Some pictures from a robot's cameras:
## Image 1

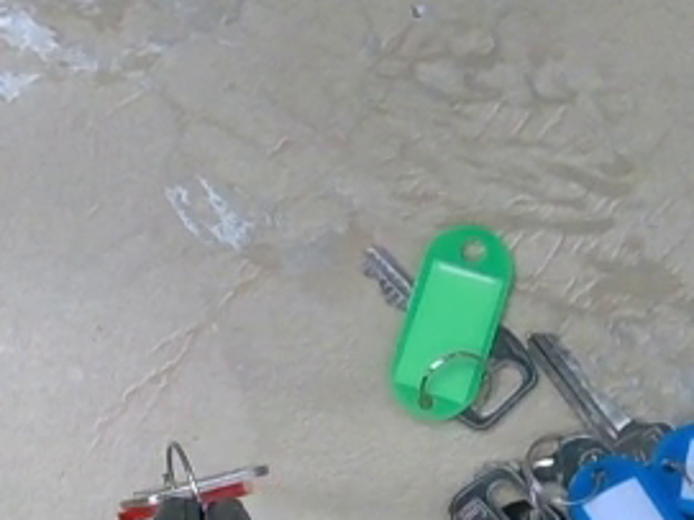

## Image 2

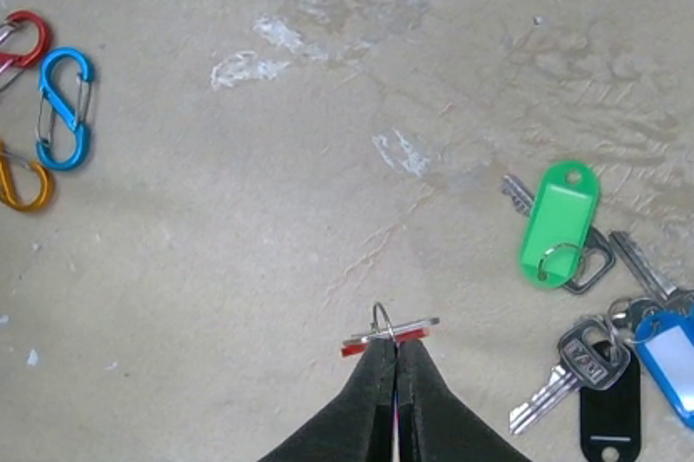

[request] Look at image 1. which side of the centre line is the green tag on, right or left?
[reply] right
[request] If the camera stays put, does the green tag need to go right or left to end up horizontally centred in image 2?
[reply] left
